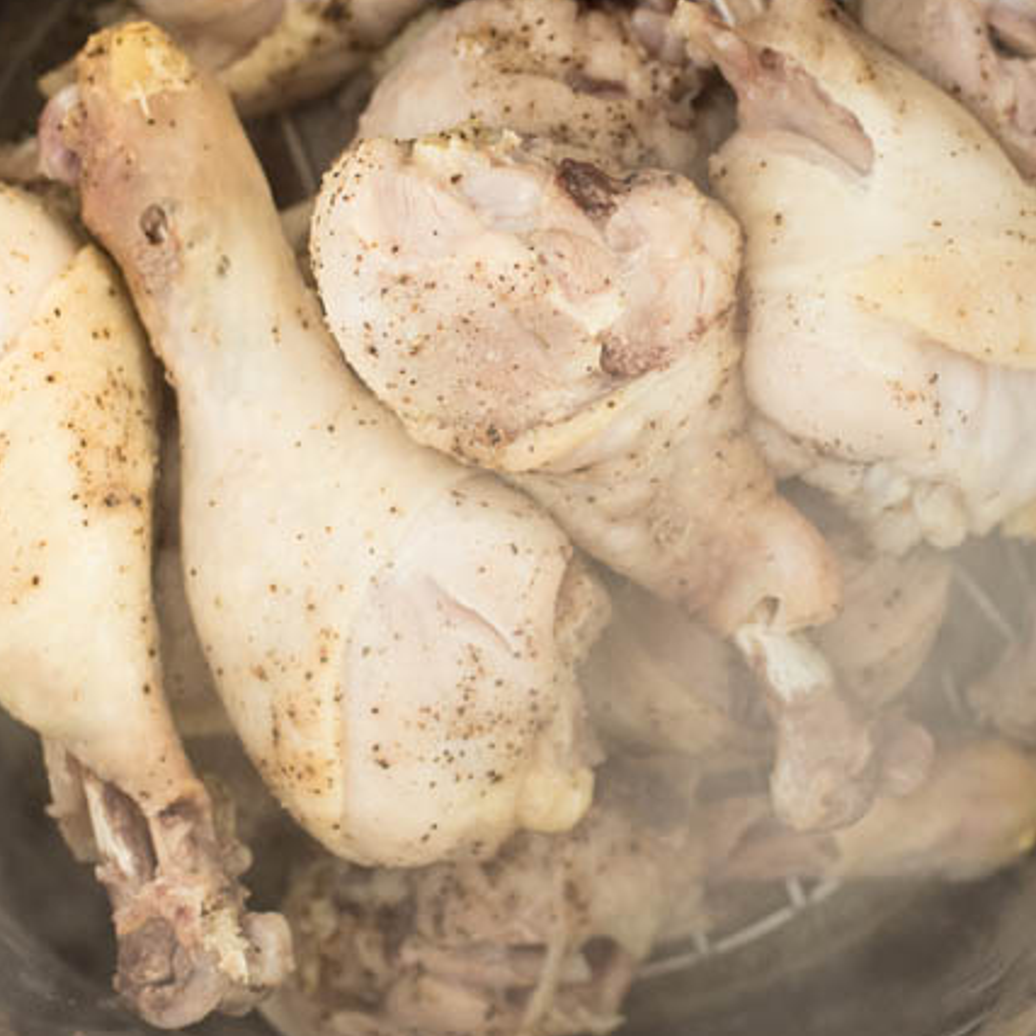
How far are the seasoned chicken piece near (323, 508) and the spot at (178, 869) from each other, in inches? approximately 2.0 in
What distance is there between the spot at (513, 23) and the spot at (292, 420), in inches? approximately 2.4 in
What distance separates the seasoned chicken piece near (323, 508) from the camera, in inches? approximately 16.6 in
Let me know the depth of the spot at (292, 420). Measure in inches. approximately 16.7 in
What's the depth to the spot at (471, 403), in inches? approximately 16.2 in
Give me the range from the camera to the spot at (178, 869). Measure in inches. approximately 16.6 in
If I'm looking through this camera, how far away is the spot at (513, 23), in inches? approximately 16.9 in
